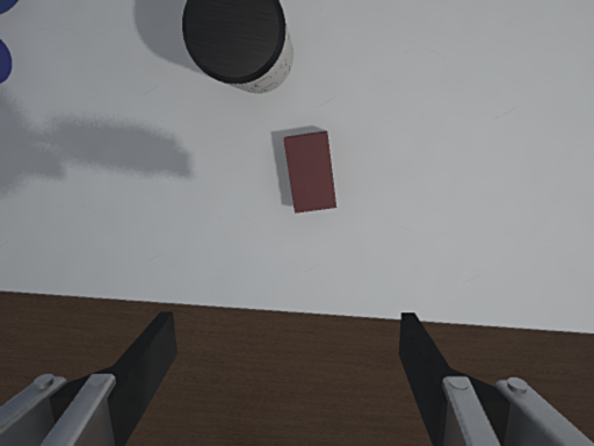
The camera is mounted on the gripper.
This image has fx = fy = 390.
Q1. Tell me the along-axis distance from the gripper's tips to the block located at [310, 171]. [inches] Roughly is fine.
A1. Roughly 9 inches

Q2. Tell me the along-axis distance from the gripper's tips to the can located at [239, 42]. [inches] Roughly is fine.
A2. Roughly 5 inches

Q3. Tell me the along-axis distance from the gripper's tips to point [297, 99]. [inches] Roughly is fine.
A3. Roughly 10 inches

Q4. Tell me the along-axis distance from the gripper's tips to point [243, 143]. [inches] Roughly is fine.
A4. Roughly 10 inches

Q5. Tell me the along-axis distance from the gripper's tips to point [51, 151]. [inches] Roughly is fine.
A5. Roughly 10 inches

Q6. Work out how far left or right point [243, 143] is from the claw. [inches] Roughly is fine.
A6. Left 2 inches

